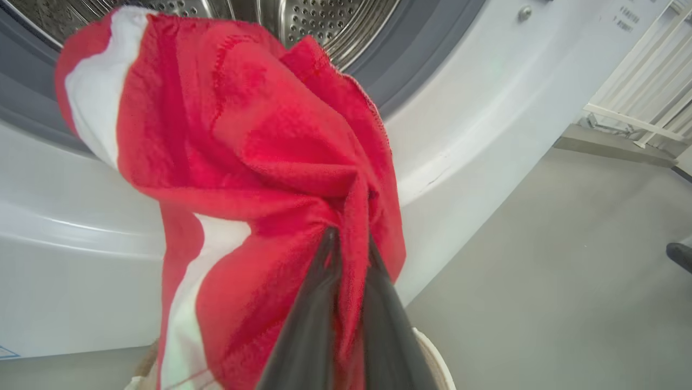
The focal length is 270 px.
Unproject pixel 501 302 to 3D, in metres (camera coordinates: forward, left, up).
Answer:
(0.552, -0.333, -0.240)

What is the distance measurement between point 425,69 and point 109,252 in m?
0.264

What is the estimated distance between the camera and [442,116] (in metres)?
0.197

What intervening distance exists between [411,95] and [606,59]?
0.141 metres

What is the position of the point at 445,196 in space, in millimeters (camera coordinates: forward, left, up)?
(238, -91, -7)

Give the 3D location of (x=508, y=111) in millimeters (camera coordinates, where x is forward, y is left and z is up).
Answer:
(197, -124, 58)

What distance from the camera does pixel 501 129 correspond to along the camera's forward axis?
0.202m

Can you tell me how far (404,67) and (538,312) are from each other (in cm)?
63.9

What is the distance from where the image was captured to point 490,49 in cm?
16.9

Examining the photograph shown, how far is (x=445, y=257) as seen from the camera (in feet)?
1.053

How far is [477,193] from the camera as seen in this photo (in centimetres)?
24.5

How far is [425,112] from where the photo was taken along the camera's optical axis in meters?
0.192

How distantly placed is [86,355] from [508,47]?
0.528 m

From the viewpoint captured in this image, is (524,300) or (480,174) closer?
(480,174)

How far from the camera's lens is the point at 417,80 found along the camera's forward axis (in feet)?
0.560

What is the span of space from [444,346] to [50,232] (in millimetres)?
530

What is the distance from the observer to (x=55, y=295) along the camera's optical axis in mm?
203

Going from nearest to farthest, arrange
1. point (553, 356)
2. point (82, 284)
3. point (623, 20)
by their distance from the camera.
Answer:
1. point (623, 20)
2. point (82, 284)
3. point (553, 356)

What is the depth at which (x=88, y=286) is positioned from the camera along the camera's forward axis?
8.30 inches

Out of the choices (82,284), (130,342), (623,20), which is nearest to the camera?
(623,20)

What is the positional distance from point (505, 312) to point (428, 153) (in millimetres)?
503

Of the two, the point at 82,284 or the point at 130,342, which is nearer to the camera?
the point at 82,284

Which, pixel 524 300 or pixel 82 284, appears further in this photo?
pixel 524 300
